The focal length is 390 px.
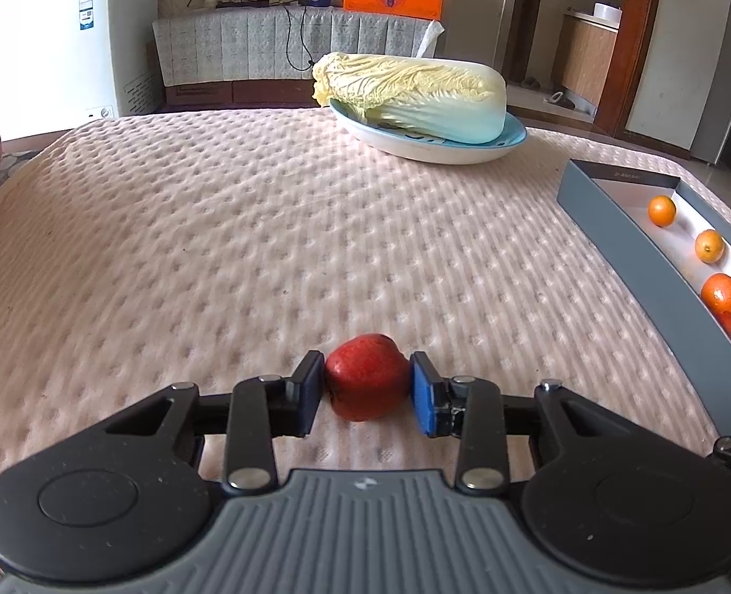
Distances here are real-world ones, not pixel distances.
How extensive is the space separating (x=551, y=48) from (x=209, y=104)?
2.937m

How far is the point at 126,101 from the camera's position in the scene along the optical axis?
50.68 inches

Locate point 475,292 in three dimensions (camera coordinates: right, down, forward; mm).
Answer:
(63, -2, 220)

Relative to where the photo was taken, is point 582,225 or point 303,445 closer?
point 303,445

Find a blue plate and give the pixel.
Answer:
(513, 138)

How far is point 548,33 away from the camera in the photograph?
258.7 centimetres

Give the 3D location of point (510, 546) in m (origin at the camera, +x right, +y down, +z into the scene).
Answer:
(0.021, 0.037, 0.047)

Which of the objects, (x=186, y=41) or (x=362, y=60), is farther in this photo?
(x=186, y=41)

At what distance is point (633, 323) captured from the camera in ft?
0.688

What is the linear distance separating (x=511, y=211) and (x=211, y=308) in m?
0.230

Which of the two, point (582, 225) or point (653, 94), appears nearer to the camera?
point (582, 225)

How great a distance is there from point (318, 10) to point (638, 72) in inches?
80.20

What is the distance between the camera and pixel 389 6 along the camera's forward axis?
1272 mm

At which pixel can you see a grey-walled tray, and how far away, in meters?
[632, 264], 0.226 meters

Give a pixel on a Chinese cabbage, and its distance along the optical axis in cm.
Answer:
(415,91), 32.6 cm

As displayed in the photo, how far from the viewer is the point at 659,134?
2091 millimetres

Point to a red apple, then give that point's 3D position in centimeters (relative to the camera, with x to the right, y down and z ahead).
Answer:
[365,376], at (0.0, 2.8, 13.6)

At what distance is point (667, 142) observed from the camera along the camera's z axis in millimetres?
2131

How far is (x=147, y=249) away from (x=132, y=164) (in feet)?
0.457

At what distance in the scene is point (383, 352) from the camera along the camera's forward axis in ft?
0.461

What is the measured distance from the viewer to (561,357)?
0.189m
